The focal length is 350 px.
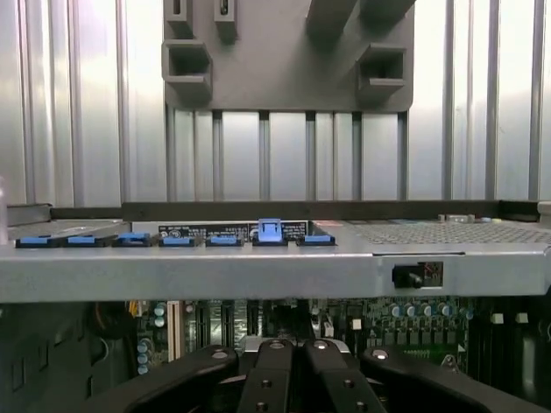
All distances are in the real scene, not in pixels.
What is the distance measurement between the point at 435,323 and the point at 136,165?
0.933ft

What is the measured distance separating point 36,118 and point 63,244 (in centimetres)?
19.9

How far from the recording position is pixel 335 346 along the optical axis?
0.111m

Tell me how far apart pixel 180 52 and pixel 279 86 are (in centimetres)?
8.3

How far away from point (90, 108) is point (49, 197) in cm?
8.3

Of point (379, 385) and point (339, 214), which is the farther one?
point (339, 214)

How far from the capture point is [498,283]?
13.1cm

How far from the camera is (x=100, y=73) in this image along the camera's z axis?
0.946ft

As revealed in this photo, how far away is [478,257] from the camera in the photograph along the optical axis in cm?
13.0

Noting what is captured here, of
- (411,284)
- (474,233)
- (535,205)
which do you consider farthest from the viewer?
(535,205)

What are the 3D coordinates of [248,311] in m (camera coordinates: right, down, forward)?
(-0.022, 0.086, 0.281)

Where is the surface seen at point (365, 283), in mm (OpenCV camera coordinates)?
(34, 29, 129)

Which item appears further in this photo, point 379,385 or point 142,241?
point 142,241

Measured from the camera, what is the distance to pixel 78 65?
287 millimetres

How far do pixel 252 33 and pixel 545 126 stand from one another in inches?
10.55

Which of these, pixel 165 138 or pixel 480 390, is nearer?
pixel 480 390

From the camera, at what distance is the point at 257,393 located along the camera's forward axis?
0.081 m

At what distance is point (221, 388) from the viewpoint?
0.096 meters

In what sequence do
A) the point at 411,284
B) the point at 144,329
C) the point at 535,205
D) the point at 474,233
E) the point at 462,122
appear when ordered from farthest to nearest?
the point at 462,122 > the point at 144,329 > the point at 535,205 > the point at 474,233 > the point at 411,284

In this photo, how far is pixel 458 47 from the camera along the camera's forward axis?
11.73 inches

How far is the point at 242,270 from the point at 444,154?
0.246m

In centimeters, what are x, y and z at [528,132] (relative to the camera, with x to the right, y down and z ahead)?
(22.4, -6.5, 30.2)

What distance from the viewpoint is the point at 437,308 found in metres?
0.284
